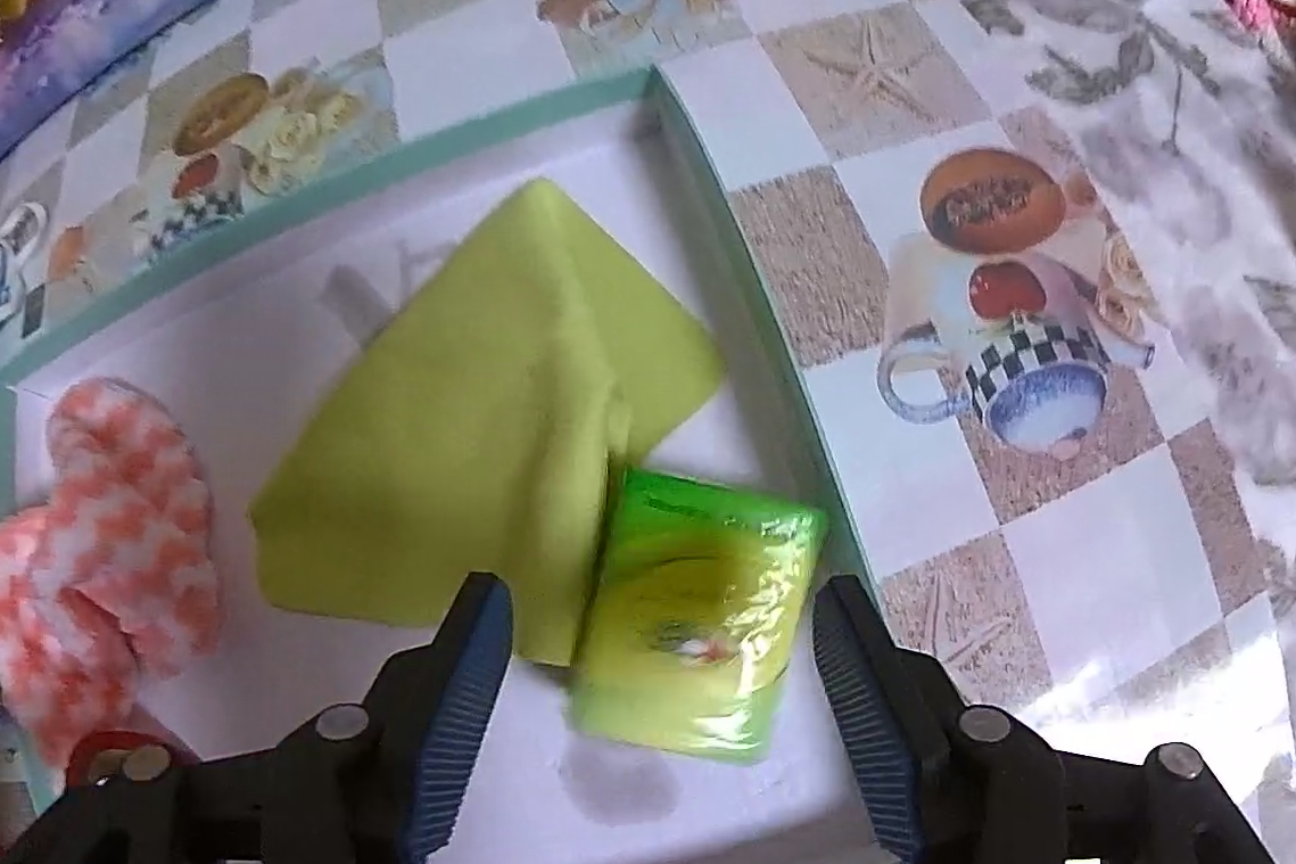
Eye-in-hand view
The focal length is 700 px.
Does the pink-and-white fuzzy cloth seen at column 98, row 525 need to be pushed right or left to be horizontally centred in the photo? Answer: right
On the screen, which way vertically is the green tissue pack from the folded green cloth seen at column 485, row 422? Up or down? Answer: down
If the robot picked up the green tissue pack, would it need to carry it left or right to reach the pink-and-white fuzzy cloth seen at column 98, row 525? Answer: left
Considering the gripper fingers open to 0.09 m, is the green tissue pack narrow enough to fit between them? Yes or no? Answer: Yes
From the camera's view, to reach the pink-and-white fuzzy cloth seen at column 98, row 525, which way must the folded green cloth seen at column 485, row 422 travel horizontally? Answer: left
